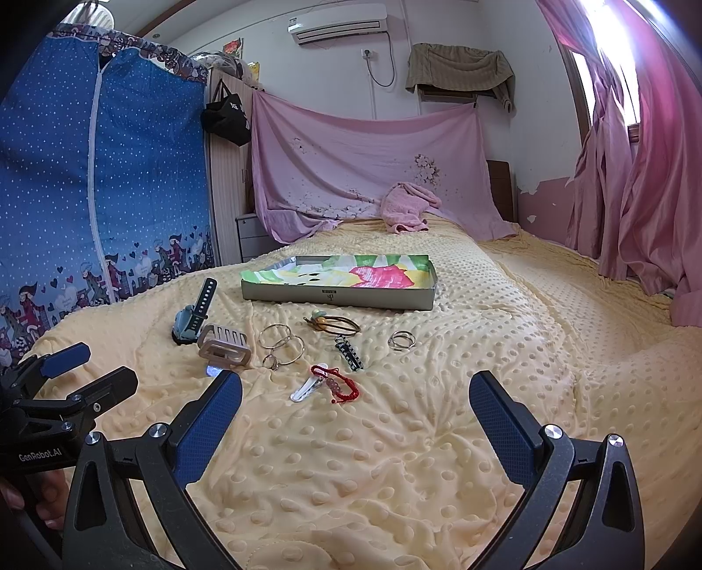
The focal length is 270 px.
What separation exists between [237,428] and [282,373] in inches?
3.73

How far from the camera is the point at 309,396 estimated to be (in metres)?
0.24

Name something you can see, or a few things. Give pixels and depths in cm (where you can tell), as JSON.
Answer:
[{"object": "red bracelet", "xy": [338, 386]}, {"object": "shallow tray", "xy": [338, 298], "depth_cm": 43.1}, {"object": "yellow dotted blanket", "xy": [395, 461], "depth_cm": 17.2}]

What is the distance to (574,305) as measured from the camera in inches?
20.03

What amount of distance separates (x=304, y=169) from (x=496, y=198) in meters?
1.37

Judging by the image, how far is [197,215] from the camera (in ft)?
3.82

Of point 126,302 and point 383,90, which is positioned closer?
point 126,302

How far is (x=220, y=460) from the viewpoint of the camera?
159 millimetres

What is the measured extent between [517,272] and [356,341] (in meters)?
0.73

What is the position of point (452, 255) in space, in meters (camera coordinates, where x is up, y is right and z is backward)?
(0.119, 0.295, -0.754)

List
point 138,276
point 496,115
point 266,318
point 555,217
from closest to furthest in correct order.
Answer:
point 266,318 < point 138,276 < point 555,217 < point 496,115

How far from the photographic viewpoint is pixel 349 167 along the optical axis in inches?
67.82

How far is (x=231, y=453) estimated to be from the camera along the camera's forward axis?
0.17 m

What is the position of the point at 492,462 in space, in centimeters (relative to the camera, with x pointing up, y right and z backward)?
(-12.1, 10.2, -14.9)

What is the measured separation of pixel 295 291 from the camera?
0.44 m

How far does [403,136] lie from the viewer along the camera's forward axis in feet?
5.50

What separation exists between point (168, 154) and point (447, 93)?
6.135ft

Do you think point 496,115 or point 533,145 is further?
point 496,115
